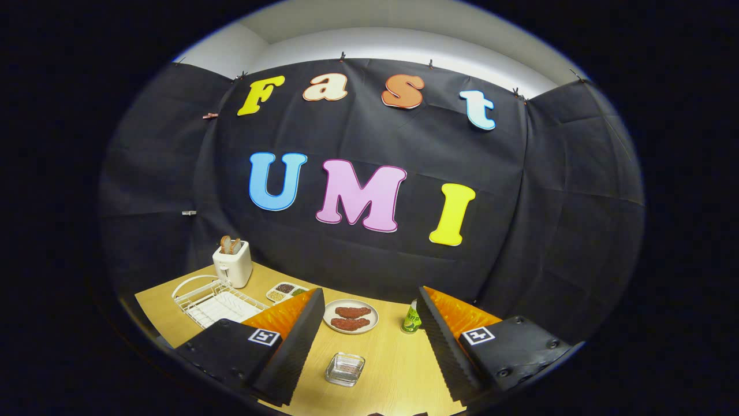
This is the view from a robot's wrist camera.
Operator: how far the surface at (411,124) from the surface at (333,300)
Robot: About 0.909 m
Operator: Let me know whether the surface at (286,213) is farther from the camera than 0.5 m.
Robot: Yes
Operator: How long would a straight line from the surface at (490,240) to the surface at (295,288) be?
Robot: About 0.920 m
